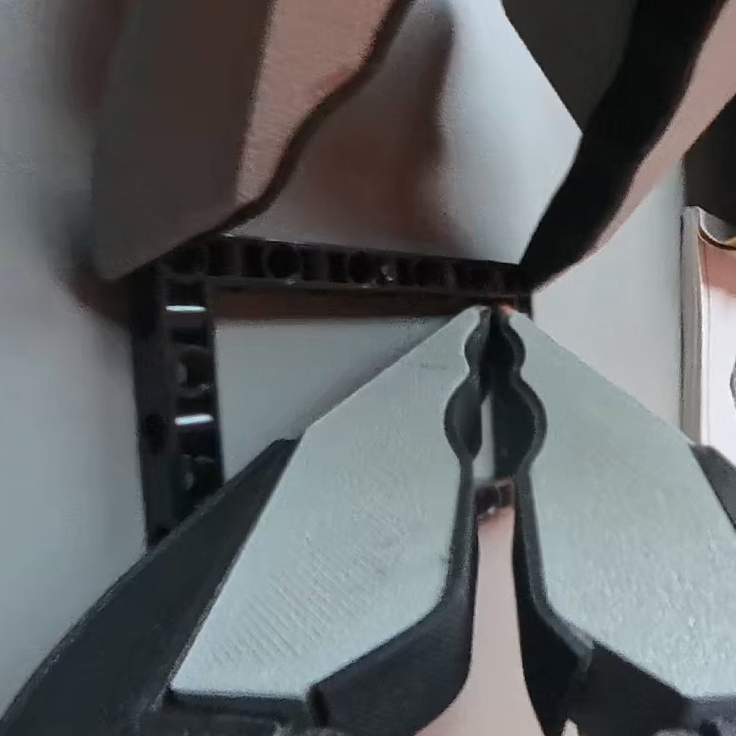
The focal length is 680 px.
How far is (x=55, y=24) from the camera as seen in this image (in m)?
0.103

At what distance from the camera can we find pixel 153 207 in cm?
9.0

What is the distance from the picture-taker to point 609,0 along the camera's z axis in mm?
126

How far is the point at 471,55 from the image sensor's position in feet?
0.516

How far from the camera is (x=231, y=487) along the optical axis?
0.093 meters

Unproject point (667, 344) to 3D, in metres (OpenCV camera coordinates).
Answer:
(0.104, -0.008, 0.218)

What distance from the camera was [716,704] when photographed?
0.058 meters

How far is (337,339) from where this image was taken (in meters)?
0.131

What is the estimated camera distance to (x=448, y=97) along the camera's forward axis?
152 millimetres

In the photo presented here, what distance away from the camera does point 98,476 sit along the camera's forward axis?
10.4 centimetres
